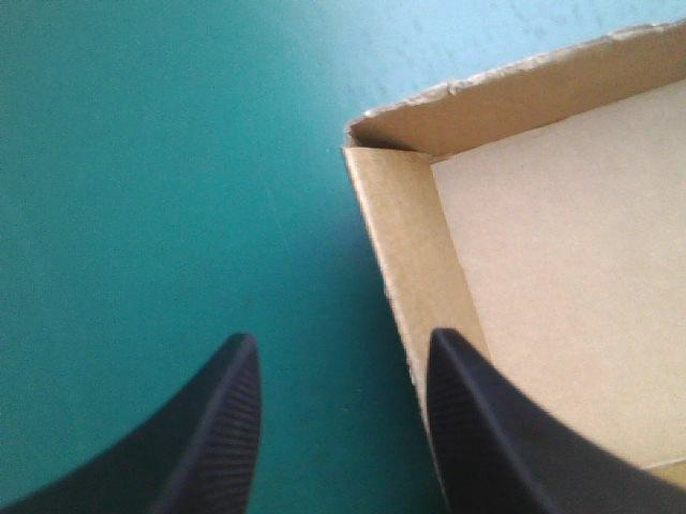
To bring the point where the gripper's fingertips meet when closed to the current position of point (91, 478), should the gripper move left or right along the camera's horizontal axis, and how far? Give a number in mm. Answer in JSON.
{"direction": "left", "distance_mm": 32}

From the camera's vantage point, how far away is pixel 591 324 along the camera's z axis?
0.847 feet

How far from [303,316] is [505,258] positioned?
0.11 metres

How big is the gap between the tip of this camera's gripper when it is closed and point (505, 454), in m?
0.05

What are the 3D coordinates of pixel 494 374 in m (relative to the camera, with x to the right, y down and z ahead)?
(0.028, 0.026, 0.095)

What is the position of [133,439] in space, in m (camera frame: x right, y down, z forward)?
(-0.029, 0.030, 0.076)

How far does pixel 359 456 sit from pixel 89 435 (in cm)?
16.3

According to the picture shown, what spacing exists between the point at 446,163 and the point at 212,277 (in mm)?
144

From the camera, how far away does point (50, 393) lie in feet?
1.06

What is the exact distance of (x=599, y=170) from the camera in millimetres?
257

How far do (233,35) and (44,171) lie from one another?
140mm

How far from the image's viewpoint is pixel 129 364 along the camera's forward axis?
0.31 m

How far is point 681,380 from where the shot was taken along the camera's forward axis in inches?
9.92

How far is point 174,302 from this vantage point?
30.7 cm

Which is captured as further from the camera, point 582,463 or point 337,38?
point 337,38

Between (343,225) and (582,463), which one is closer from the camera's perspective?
(582,463)

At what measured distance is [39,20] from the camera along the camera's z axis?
317 mm

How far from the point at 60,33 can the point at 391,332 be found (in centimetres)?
25.8

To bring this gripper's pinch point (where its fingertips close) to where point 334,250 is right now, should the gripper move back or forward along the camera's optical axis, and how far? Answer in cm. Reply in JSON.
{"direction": "forward", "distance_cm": 16.8}

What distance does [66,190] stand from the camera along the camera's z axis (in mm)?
317

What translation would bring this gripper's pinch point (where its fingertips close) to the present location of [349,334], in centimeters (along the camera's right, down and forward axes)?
(0.4, 2.5, 16.8)

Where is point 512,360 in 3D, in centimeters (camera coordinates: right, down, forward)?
(8.7, 6.5, 26.5)

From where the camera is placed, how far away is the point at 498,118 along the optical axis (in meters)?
0.22

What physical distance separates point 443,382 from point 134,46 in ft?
0.92

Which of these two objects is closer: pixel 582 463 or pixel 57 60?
pixel 582 463
